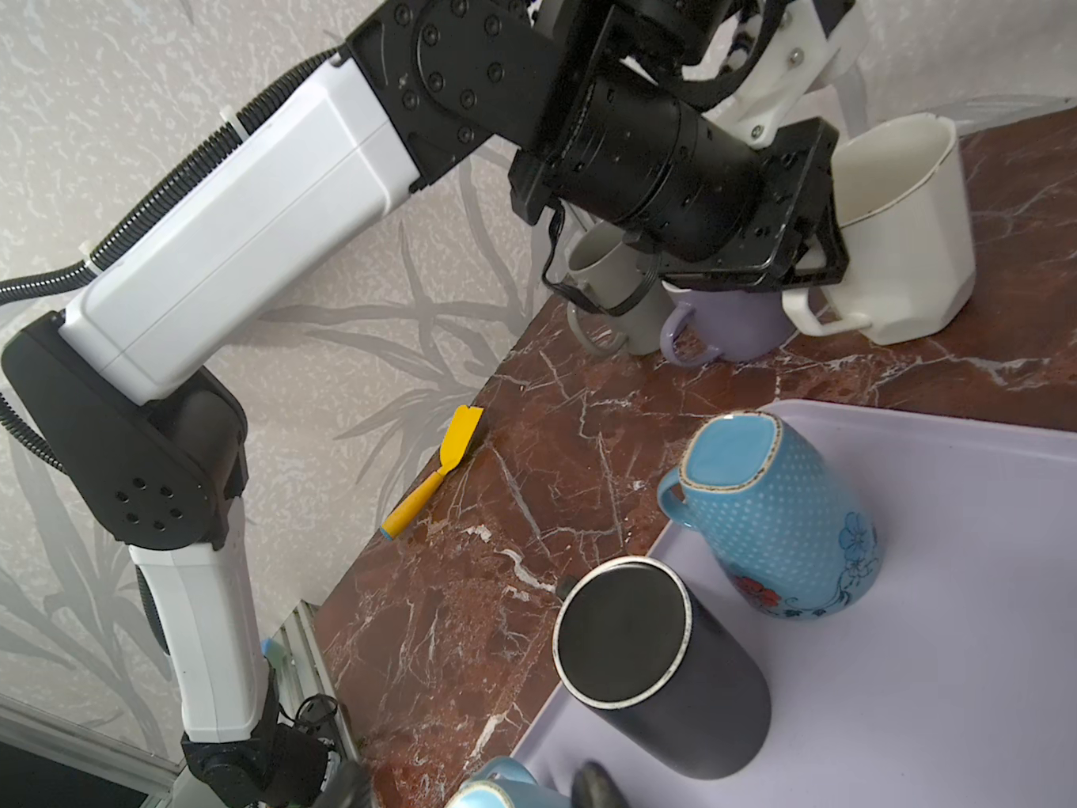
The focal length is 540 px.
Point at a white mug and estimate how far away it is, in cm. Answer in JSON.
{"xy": [912, 255], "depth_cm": 31.2}
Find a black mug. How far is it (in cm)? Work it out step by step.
Pixel: (653, 664)
Endpoints: (608, 722), (719, 622)
Size in pixels = √((719 − 608)² + (722 − 622)²) = 149 px
Real size ≈ 7.2 cm
Distance from the camera = focal length × real size ÷ size in pixels = 540 × 7.2 ÷ 149 = 26.1 cm
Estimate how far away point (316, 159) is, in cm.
22.5
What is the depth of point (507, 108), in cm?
21.6
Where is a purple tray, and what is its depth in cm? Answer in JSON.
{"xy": [991, 786], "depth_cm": 22.3}
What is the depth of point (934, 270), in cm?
31.9
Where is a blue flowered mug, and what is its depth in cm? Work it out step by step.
Pixel: (785, 525)
Endpoints: (696, 434), (854, 601)
Size in pixels = √((854 − 696)² + (601 − 434)²) = 230 px
Real size ≈ 11.9 cm
Distance from the camera = focal length × real size ÷ size in pixels = 540 × 11.9 ÷ 230 = 27.9 cm
